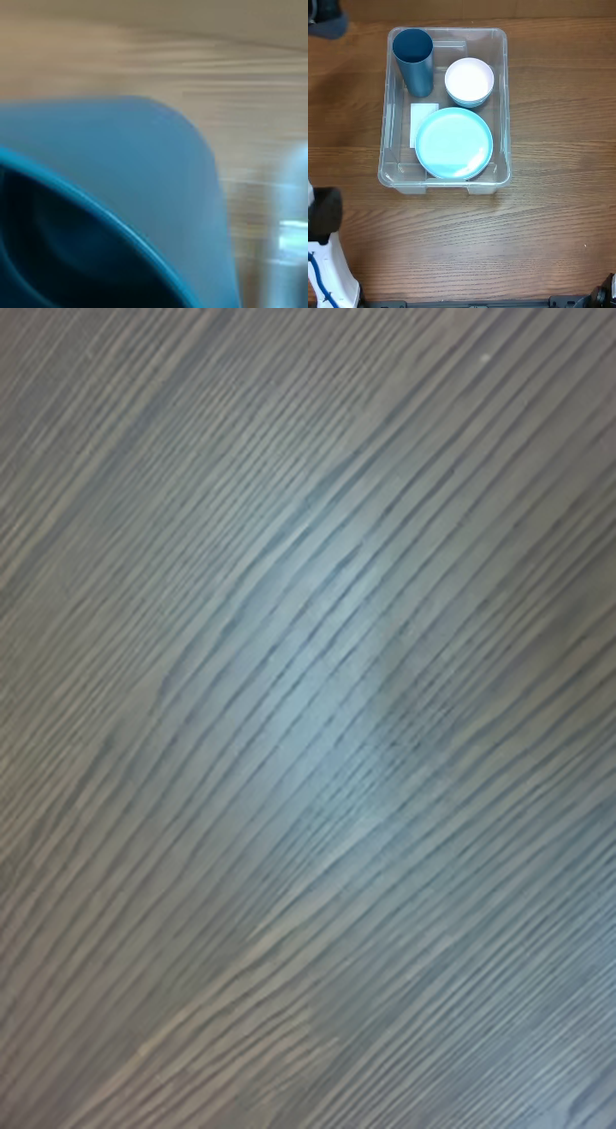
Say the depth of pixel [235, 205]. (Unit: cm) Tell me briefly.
Somewhere near 49.9 centimetres.
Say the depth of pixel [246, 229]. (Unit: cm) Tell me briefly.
Somewhere near 49.3 centimetres.
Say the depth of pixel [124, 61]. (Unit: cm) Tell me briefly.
Somewhere near 53.7 centimetres.
